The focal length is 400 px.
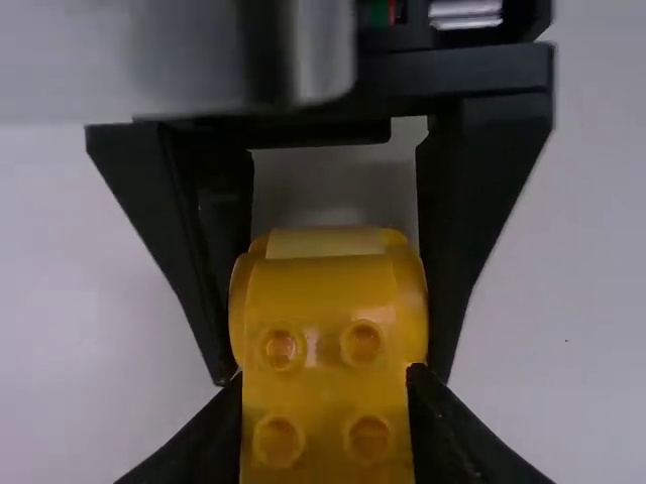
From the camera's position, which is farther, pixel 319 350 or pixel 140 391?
pixel 140 391

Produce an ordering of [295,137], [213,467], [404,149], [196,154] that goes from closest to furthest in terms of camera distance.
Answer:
[213,467]
[196,154]
[295,137]
[404,149]

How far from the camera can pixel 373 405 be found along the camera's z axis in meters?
0.077

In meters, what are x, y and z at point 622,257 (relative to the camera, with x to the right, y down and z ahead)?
(0.107, 0.004, 0.144)

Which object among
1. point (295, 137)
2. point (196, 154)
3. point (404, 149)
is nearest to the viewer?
point (196, 154)

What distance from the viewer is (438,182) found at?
0.295ft

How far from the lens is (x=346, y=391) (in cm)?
7.7

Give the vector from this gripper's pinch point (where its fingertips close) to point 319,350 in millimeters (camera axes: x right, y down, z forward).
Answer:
(-3, -13, -15)

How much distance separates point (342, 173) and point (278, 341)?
0.091 m

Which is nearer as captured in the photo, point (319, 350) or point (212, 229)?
point (319, 350)

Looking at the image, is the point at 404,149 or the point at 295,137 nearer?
the point at 295,137

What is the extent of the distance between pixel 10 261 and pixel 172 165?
0.353ft

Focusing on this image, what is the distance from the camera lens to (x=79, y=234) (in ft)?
0.490

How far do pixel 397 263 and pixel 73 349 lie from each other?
0.118 meters

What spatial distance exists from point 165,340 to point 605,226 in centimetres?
16.7

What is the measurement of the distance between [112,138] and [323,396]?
0.223 feet

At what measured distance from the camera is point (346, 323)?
0.081 meters

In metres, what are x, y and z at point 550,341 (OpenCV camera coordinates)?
(0.075, 0.033, 0.135)

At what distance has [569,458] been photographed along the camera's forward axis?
12.3 centimetres

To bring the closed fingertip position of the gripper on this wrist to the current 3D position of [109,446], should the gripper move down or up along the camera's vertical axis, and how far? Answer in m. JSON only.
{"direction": "down", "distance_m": 0.030}

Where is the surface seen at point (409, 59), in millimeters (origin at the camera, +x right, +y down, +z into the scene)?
(14, -33, 70)

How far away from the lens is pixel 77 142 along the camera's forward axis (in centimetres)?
16.3

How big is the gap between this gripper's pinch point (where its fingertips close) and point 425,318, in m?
0.028

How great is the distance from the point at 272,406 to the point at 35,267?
122 millimetres

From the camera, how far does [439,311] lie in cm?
9.7

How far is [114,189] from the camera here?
8.6 cm

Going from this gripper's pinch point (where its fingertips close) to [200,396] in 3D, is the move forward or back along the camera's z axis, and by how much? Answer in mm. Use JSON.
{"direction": "forward", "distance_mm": 35}
